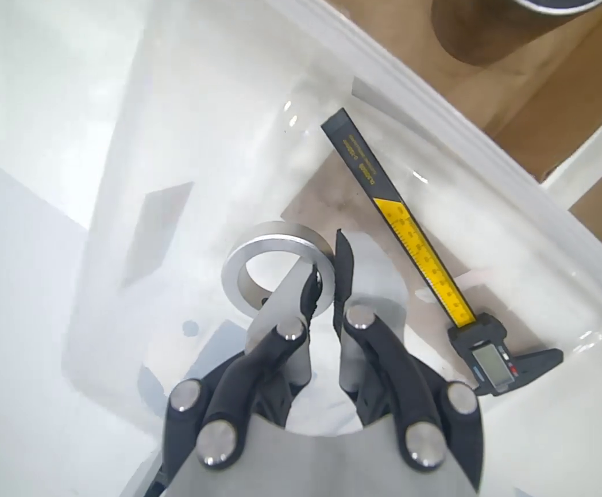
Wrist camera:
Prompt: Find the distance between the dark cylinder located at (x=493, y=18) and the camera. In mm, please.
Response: 84 millimetres

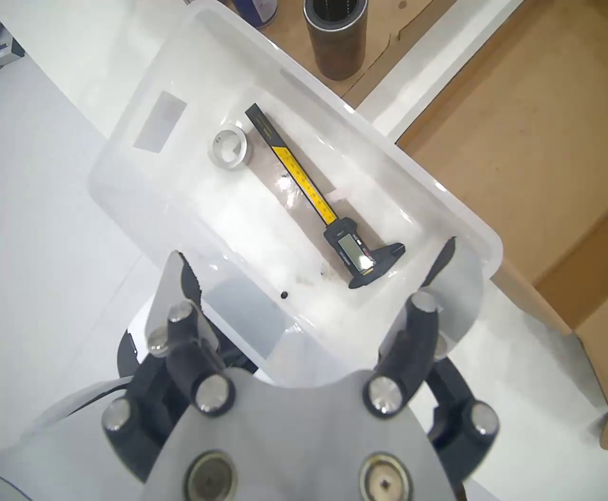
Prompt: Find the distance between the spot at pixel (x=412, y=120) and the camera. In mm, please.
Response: 227 millimetres

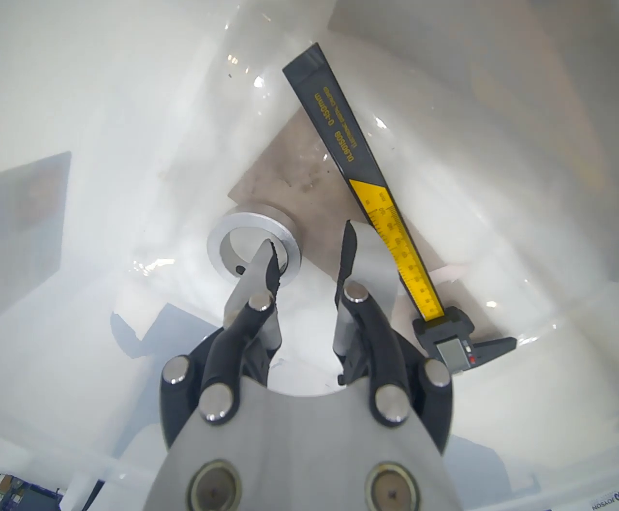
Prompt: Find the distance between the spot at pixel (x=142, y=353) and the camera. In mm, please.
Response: 204 millimetres

